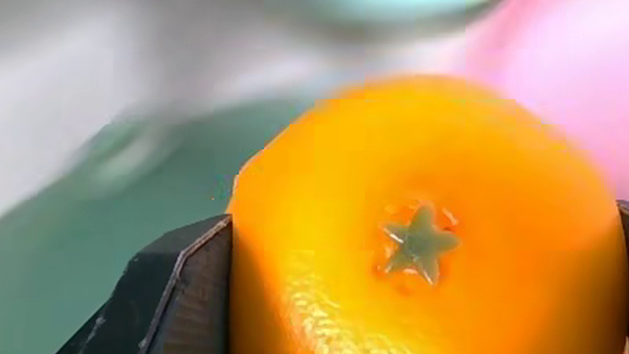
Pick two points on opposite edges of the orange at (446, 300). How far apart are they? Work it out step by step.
Actual size ≈ 5.7 cm
Opposite edges: (231, 295), (625, 305)
Size in the image = √((625 - 231)² + (305 - 295)²) = 394 px
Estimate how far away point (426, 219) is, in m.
0.09
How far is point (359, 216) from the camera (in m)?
0.09
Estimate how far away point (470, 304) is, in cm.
8.2
